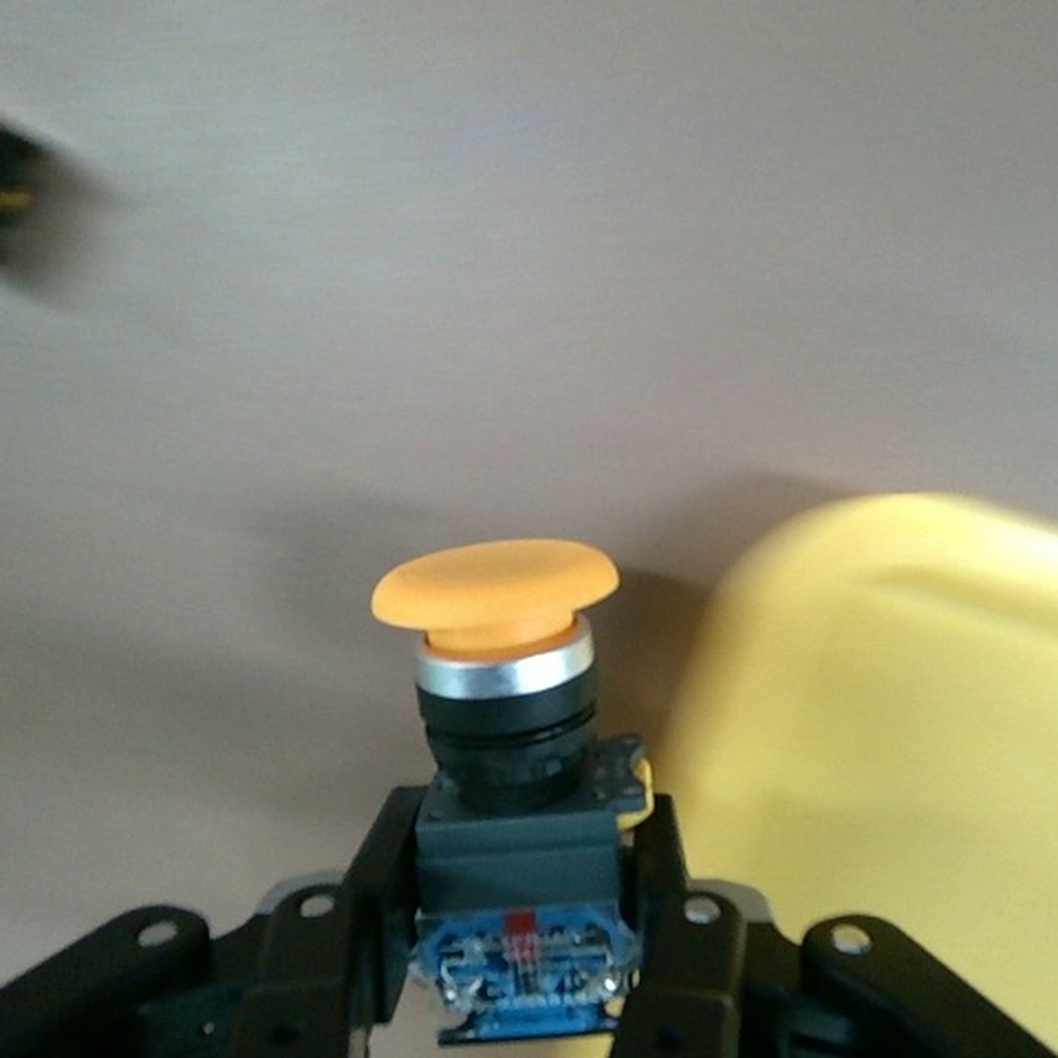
<question>Which side of the image would the yellow tray at (977, 726) move toward on its way to the yellow-orange cap at (497, 600), the left or the right?
A: left
B: right</question>
<answer>A</answer>
<question>would the yellow-orange cap at (497, 600) travel farther from the camera or closer to it on its way to the yellow tray at (977, 726)?
A: farther
B: closer</question>
<answer>A</answer>
